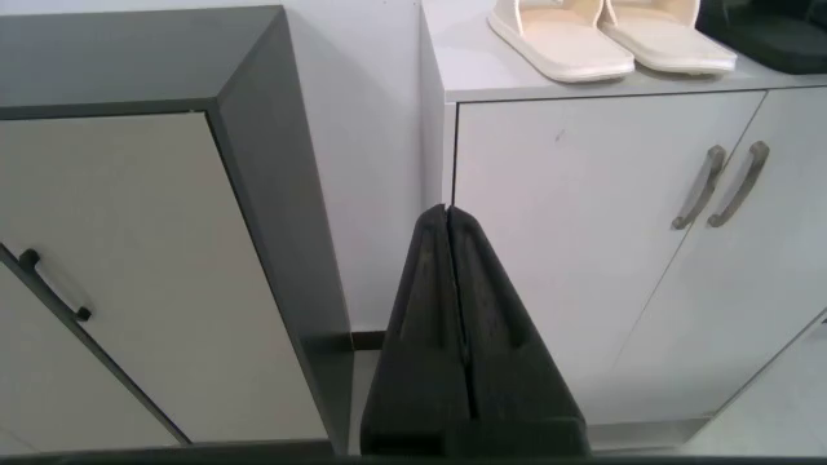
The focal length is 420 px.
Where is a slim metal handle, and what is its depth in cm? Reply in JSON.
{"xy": [759, 150], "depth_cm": 34.0}
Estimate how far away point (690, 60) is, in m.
0.309
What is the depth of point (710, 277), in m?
0.457
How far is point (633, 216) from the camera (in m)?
0.391
